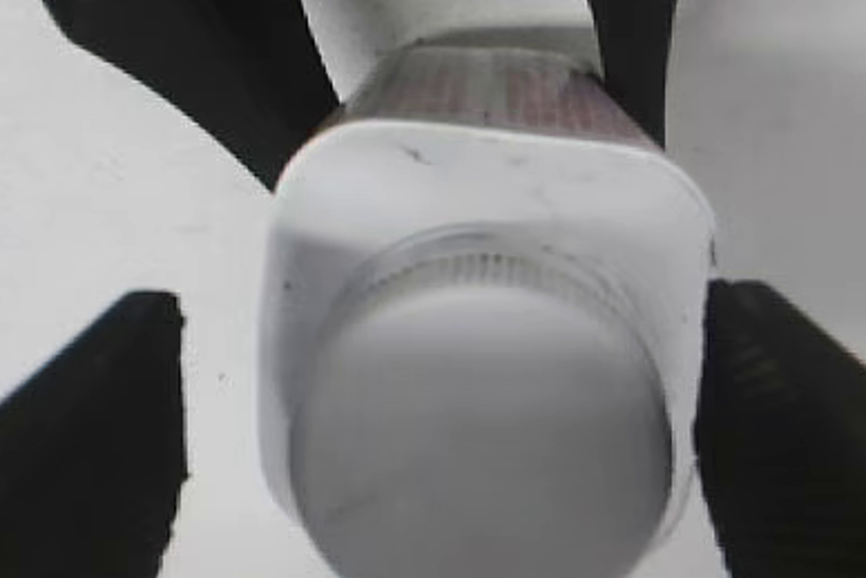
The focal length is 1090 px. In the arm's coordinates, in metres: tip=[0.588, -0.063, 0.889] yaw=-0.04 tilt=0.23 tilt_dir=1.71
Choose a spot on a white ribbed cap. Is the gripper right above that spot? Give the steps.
White ribbed cap: at (480, 436)
Going straight down, the gripper lands at: (443, 370)
Gap right in the image ≈ 0.004 m
Gap up in the image ≈ -0.002 m
Image right, in the arm's axes = (cos(yaw), sin(yaw)) = (cos(-0.04), sin(-0.04)) = (0.999, -0.040)
Image up, in the arm's axes = (-sin(yaw), cos(yaw)) = (0.040, 0.999)
Move = gap right · image right + gap up · image up = 0.004 · (0.999, -0.040) + (-0.002) · (0.040, 0.999) = (0.004, -0.002) m
New position = tip + move = (0.588, -0.063) + (0.004, -0.002) = (0.592, -0.065) m
Distance to move = √(0.004² + (-0.002)²) = 0.004 m
Lined up (within 0.02 m)? 0.004 < 0.02, so yes
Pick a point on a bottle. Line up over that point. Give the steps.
Bottle: at (489, 259)
Going straight down, the gripper lands at: (443, 370)
Gap right in the image ≈ 0.005 m
Gap up in the image ≈ 0.014 m
Image right, in the arm's axes = (cos(yaw), sin(yaw)) = (cos(-0.04), sin(-0.04)) = (0.999, -0.040)
Image up, in the arm's axes = (-sin(yaw), cos(yaw)) = (0.040, 0.999)
Move = gap right · image right + gap up · image up = 0.005 · (0.999, -0.040) + 0.014 · (0.040, 0.999) = (0.006, 0.014) m
New position = tip + move = (0.588, -0.063) + (0.006, 0.014) = (0.594, -0.049) m
Distance to move = √(0.006² + 0.014²) = 0.015 m
Lined up before moving (within 0.02 m)? 0.015 < 0.02, so yes
